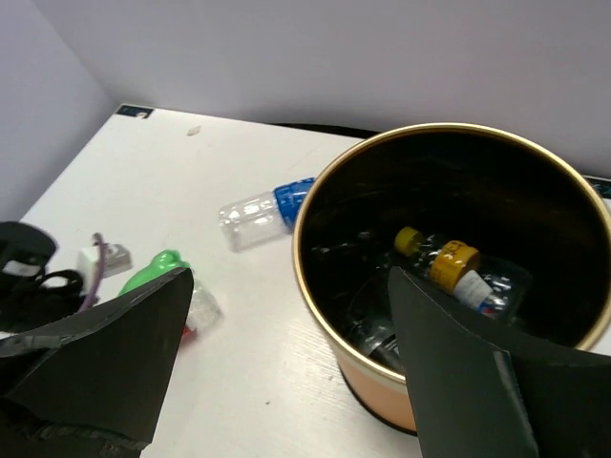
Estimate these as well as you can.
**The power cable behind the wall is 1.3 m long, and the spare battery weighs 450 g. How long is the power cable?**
1.3 m

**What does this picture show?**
A gripper's dark fingers are over a white table that holds a large round bin and some small items, including clear bottle-like objects.

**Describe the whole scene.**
A white table stands against a pale grey wall, with a large round bin on its right side that is dark inside and has a few bottle-like items in it. On the table to the left are a clear item with a blue end, a green and clear item, and some dark and purple objects near the edge. Two dark gripper fingers reach in from the bottom.

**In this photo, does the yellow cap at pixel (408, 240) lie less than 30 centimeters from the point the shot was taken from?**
no

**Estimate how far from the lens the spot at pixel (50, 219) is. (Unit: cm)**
approx. 77.0 centimeters

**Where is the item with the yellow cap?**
It is inside the large round bin.

